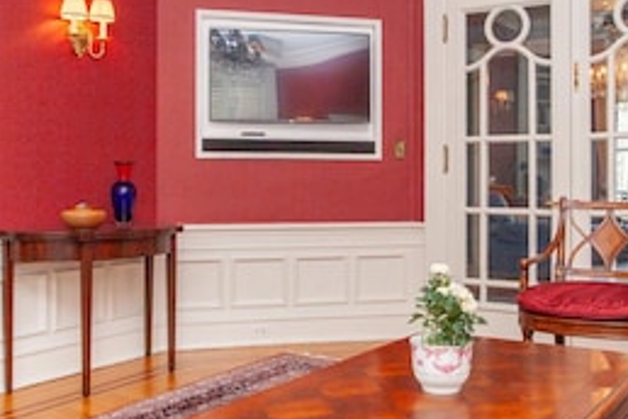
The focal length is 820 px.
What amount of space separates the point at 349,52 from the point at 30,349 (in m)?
2.42

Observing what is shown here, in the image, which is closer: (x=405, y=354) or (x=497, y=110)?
(x=405, y=354)

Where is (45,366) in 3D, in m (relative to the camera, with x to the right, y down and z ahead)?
(-1.30, 0.77, 4.19)

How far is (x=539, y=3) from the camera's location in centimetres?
459

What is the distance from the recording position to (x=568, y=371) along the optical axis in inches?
86.9

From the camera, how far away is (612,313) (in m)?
3.19

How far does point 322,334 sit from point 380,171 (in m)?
1.05

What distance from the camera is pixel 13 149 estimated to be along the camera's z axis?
4.04 m

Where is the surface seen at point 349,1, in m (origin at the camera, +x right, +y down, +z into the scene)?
(0.23, -1.27, 5.02)

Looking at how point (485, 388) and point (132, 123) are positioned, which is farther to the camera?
point (132, 123)

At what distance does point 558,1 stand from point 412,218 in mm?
1556

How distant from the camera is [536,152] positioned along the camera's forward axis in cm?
465

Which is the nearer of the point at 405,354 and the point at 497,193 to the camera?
the point at 405,354

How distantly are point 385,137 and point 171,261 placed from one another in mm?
1530

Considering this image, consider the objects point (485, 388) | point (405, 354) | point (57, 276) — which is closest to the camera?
point (485, 388)

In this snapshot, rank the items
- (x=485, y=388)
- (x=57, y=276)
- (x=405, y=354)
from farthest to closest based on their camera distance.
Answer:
(x=57, y=276)
(x=405, y=354)
(x=485, y=388)

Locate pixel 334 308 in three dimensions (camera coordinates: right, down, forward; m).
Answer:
(0.14, 0.60, 5.01)

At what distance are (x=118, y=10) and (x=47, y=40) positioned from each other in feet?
1.66

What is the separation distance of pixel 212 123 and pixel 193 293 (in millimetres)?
990

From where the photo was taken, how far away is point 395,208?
5.10 m

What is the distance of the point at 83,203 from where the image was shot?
4.34 meters

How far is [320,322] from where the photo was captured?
499 cm

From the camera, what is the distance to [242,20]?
16.0 feet
